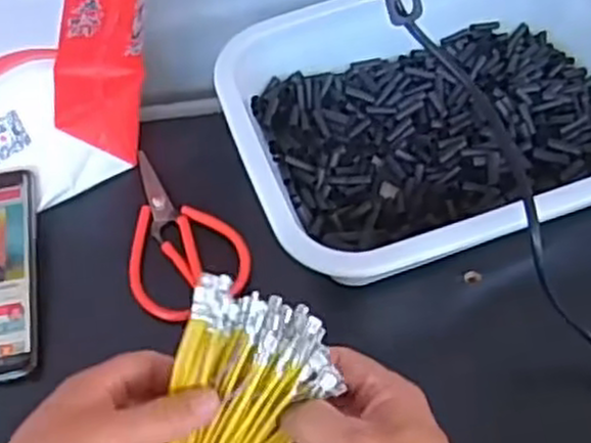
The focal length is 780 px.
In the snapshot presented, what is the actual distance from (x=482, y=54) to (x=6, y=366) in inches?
17.31

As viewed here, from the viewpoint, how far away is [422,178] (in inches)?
23.51

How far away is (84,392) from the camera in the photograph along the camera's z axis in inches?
16.35

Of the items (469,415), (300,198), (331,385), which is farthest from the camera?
(300,198)

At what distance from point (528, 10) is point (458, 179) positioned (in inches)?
8.21

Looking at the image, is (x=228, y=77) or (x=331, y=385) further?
(x=228, y=77)

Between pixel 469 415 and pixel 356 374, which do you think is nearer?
pixel 356 374

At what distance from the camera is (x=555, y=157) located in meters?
0.579

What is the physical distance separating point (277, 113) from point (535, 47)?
232mm

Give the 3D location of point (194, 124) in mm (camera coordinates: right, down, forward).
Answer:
(-86, -83, 663)

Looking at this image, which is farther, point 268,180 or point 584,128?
point 584,128

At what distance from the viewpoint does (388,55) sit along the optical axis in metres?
0.651

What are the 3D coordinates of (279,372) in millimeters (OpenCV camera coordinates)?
(-8, 79, 412)

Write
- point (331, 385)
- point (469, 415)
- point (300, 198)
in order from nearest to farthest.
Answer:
point (331, 385), point (469, 415), point (300, 198)

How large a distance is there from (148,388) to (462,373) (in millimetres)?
215

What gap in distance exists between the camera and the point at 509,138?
589 mm

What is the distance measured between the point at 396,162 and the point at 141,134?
0.710 feet

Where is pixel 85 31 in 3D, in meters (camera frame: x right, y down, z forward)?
(-0.150, -0.136, 0.552)

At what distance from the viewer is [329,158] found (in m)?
0.603

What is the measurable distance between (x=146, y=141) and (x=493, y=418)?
351mm

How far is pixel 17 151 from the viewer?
2.076 feet

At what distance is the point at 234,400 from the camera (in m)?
0.418

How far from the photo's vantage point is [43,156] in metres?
0.629
